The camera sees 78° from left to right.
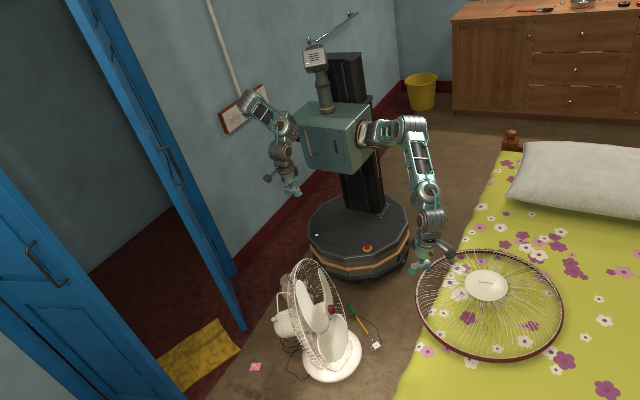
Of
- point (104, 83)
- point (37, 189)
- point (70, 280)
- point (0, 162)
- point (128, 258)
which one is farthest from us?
point (128, 258)

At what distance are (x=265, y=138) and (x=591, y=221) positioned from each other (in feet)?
5.60

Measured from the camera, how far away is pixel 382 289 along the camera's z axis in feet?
6.92

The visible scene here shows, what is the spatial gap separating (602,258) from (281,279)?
1.51 m

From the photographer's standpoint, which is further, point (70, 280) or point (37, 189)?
point (37, 189)

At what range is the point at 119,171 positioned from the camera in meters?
2.79

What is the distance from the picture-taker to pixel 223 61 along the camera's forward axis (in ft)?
6.74

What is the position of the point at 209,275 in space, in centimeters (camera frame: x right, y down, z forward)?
(-68.4, 46.7, 246.7)

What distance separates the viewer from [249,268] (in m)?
2.44

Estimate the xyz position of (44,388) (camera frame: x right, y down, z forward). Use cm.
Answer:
(-109.3, 74.8, 158.1)

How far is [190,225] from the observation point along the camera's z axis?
1629 millimetres

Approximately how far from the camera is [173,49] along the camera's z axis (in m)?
1.80

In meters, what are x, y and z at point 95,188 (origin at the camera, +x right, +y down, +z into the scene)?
(-1.503, -0.077, 2.667)

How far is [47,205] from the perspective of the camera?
8.000 ft

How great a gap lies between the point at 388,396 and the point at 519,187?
1.01m

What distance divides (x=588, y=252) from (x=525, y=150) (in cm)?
57.6

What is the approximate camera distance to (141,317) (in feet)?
7.56

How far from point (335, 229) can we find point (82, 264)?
1.78 metres

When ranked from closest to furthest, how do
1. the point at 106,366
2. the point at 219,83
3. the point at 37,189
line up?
the point at 106,366, the point at 219,83, the point at 37,189

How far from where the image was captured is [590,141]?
2757 millimetres

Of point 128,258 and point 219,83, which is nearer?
point 219,83

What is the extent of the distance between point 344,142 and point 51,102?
6.047 ft

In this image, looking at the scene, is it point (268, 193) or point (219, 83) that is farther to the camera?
point (268, 193)
